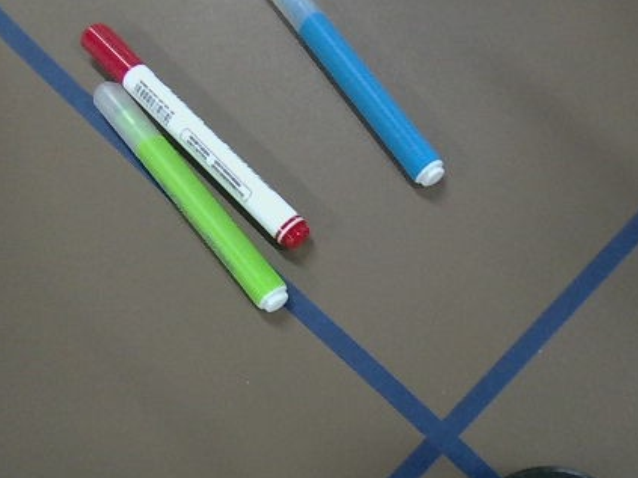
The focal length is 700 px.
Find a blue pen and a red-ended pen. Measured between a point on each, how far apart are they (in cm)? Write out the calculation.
Blue pen: pixel (400, 136), depth ≈ 32.1 cm
Red-ended pen: pixel (266, 205), depth ≈ 31.4 cm
Offset across the image ≈ 6.9 cm
Depth offset = 32.1 - 31.4 = 0.7 cm
Distance = sqrt(offset across the image^2 + depth offset^2) = sqrt(6.9^2 + 0.7^2) = 6.9 cm
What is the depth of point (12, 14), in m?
0.35
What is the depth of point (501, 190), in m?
0.32
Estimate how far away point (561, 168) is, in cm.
32.5
